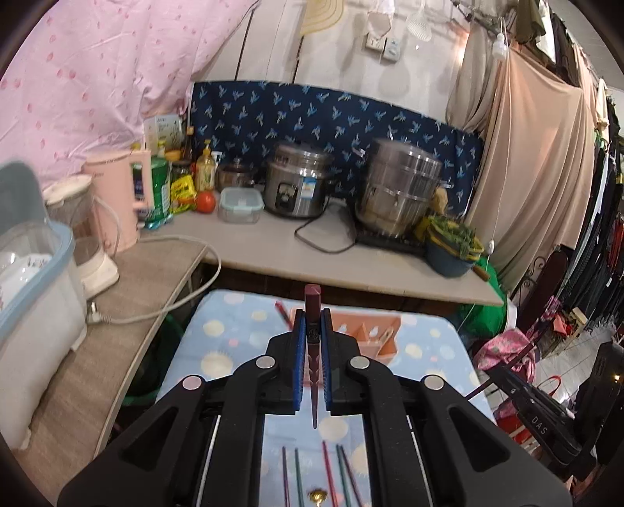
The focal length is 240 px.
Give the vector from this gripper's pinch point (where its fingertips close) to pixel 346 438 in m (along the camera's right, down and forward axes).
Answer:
(0.055, 0.272, 0.177)

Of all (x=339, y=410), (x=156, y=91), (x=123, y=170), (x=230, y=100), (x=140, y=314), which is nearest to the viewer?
(x=339, y=410)

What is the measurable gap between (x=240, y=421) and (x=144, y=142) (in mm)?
1050

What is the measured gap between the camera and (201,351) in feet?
1.322

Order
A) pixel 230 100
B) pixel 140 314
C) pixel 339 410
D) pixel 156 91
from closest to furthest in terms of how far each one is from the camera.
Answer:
pixel 339 410 < pixel 140 314 < pixel 156 91 < pixel 230 100

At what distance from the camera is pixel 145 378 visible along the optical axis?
0.454 metres

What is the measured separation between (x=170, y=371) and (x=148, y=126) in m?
0.890

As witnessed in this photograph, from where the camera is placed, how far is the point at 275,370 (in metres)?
0.076

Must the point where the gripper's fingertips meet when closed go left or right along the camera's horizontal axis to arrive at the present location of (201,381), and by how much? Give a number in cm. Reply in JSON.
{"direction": "left", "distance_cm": 3.7}

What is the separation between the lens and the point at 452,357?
0.486 meters

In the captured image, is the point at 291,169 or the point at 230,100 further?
the point at 230,100

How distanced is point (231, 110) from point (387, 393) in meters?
1.165

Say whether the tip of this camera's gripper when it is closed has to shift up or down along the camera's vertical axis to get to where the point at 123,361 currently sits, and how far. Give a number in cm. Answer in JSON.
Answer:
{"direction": "down", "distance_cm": 13.9}

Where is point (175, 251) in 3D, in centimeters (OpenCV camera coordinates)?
(-34.6, -0.4, 53.6)

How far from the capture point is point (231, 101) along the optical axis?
0.885 m

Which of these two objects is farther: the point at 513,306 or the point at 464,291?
the point at 513,306

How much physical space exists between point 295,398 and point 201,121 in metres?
1.214

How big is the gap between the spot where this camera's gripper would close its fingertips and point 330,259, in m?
0.587

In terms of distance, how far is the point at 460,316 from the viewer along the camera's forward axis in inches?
36.35

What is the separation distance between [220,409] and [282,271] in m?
0.557

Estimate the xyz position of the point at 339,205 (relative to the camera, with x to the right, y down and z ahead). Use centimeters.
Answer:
(12.8, -23.1, 114.3)

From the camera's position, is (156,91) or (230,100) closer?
(156,91)

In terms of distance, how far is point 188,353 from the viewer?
1.280ft

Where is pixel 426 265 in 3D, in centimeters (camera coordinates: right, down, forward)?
(42.1, 4.7, 81.4)

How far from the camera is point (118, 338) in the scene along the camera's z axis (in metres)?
0.293

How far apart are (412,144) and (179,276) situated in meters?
1.074

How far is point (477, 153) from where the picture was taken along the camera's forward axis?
93.0cm
